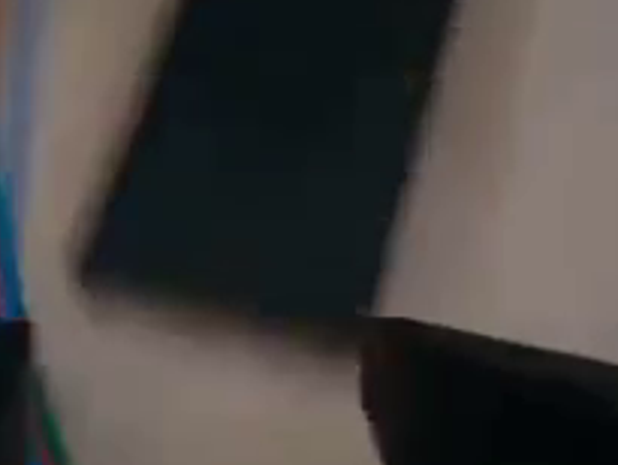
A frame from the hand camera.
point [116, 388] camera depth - 0.16 m
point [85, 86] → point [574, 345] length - 0.10 m
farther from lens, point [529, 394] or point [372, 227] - Point [372, 227]
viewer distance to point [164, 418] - 0.16 m
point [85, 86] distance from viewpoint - 0.18 m
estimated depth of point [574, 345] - 0.16 m
